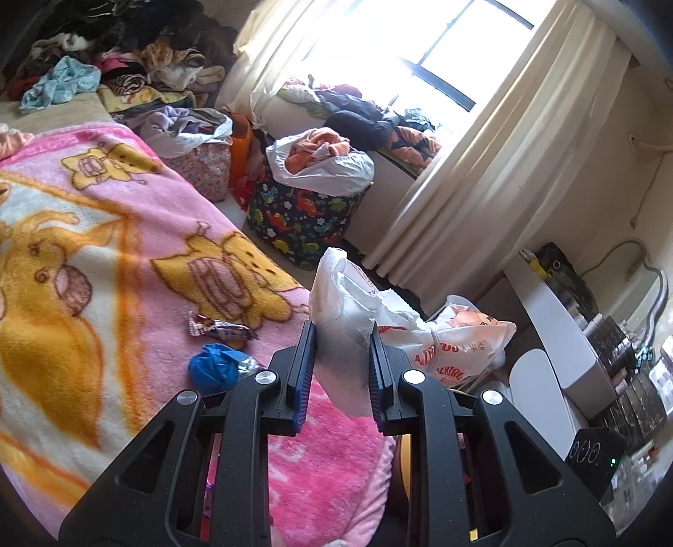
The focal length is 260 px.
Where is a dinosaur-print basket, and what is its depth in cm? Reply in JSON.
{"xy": [302, 223], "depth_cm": 115.1}
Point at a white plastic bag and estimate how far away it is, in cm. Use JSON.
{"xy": [452, 348], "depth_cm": 15.0}
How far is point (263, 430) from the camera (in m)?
0.07
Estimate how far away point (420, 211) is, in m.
1.24
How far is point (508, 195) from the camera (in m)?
1.08
